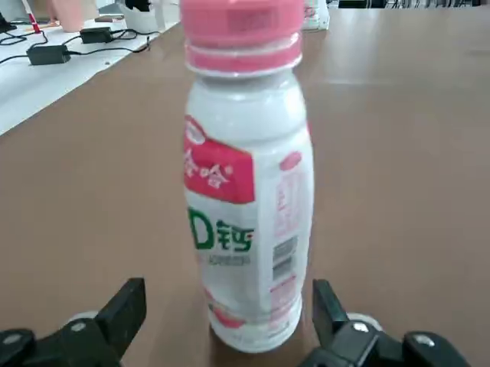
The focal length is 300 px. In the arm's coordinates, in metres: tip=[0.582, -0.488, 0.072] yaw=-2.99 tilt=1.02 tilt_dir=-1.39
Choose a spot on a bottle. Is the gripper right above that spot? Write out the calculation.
Bottle: at (249, 154)
Spot straight below the gripper: (230, 283)
Gap right in the picture ≈ 0.014 m
Gap up in the picture ≈ -0.001 m
Picture right, in the arm's axes = (cos(yaw), sin(yaw)) = (cos(-2.99), sin(-2.99)) = (-0.989, -0.151)
Picture up, in the arm's axes = (-sin(yaw), cos(yaw)) = (0.151, -0.989)
Move = gap right × picture right + gap up × picture up = 0.014 × (-0.989, -0.151) + (-0.001) × (0.151, -0.989) = (-0.014, -0.001) m
New position = tip + move = (0.582, -0.488) + (-0.014, -0.001) = (0.568, -0.489) m
Length of the move = √((-0.014)² + (-0.001)²) = 0.014 m
Lined up (within 0.02 m)? 0.014 < 0.02, so yes
